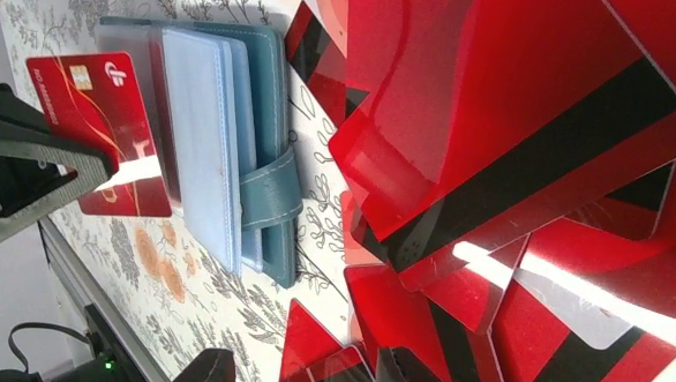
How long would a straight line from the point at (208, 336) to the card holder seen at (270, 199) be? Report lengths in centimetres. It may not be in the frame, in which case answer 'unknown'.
Roughly 16.1 centimeters in a straight line.
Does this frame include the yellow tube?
no
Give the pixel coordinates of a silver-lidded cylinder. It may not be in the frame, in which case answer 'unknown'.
unknown
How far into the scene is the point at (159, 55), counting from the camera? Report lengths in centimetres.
21.0 centimeters or so.
